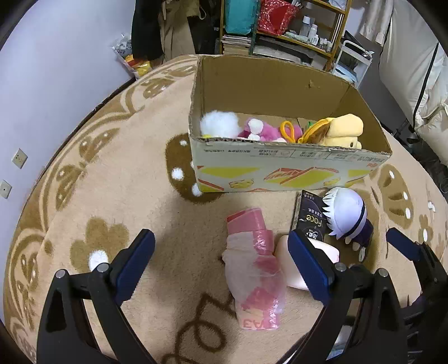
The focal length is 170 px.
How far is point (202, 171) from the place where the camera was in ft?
0.537

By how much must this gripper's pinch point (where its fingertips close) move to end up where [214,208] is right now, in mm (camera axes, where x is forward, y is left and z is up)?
(83, 8, 3)

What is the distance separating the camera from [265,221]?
0.207 metres

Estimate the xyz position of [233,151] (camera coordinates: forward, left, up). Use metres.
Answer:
(0.132, -0.009, 0.024)

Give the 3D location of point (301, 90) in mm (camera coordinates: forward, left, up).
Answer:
(223, -125, 145)

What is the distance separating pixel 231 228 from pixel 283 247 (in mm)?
61

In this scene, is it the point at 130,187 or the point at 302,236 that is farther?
the point at 130,187

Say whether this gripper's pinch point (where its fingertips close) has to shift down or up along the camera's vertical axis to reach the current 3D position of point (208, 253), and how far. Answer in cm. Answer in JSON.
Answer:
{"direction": "down", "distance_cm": 4.7}

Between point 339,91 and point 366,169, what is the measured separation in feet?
0.464

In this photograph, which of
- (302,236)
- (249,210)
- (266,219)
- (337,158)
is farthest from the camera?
(266,219)

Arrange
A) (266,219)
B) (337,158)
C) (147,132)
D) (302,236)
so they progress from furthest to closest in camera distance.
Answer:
(147,132) > (266,219) > (337,158) > (302,236)

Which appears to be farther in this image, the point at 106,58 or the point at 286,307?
the point at 106,58

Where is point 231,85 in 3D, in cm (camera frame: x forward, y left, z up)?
(22.1, -1.4, 14.0)

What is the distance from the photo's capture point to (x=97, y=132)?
27.5cm

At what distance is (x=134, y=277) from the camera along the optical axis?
0.243 feet

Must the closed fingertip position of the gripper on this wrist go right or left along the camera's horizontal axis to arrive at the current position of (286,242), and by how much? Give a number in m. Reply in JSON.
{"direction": "right", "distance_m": 0.068}

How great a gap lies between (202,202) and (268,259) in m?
0.107

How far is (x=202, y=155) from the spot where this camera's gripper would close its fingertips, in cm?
5.9

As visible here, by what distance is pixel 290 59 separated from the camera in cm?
79.7

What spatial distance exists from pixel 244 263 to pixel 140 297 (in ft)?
0.421

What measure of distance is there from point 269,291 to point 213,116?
201 millimetres

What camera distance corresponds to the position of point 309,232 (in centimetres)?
18.1

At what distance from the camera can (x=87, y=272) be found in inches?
5.98

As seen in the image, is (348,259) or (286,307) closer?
(286,307)

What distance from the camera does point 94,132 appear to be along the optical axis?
275 millimetres

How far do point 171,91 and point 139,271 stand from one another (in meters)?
0.330

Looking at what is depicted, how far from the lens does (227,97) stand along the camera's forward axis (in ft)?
0.791
